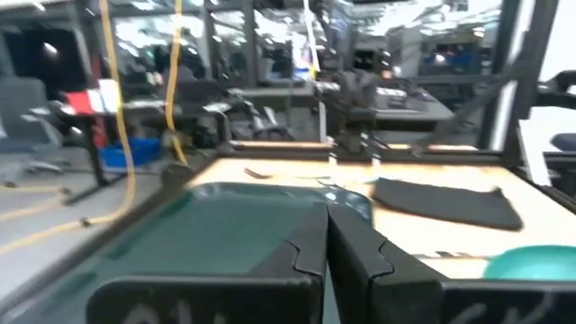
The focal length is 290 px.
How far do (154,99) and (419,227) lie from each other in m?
2.20

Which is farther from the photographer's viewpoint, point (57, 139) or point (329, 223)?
point (57, 139)

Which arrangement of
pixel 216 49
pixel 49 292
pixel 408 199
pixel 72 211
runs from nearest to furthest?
pixel 49 292, pixel 408 199, pixel 72 211, pixel 216 49

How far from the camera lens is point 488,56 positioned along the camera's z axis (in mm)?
3287

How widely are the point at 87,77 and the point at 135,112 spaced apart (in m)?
2.00

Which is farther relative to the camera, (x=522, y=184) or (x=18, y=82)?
(x=18, y=82)

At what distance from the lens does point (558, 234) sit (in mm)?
431

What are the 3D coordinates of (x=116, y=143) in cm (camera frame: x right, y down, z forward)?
(-184.0, -22.0, 305.8)

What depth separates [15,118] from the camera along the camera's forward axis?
8.484 ft

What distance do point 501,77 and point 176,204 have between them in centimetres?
72.6

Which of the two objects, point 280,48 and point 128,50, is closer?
point 280,48

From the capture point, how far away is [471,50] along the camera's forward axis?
331.1 cm

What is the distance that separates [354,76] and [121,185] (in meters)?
2.54

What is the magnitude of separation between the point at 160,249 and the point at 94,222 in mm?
1908

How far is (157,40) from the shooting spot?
3.42m

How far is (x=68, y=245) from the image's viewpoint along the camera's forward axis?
169.1cm

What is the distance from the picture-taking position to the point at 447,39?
10.855 ft

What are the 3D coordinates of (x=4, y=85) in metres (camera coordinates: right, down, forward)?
(-2.542, -0.705, 2.571)

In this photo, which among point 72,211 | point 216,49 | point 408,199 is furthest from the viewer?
point 216,49

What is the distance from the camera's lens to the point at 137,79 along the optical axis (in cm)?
346.5

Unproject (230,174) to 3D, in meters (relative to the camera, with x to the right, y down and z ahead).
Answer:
(-0.140, 0.023, 0.683)

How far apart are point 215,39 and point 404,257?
12.119ft

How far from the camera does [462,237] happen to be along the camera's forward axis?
16.83 inches
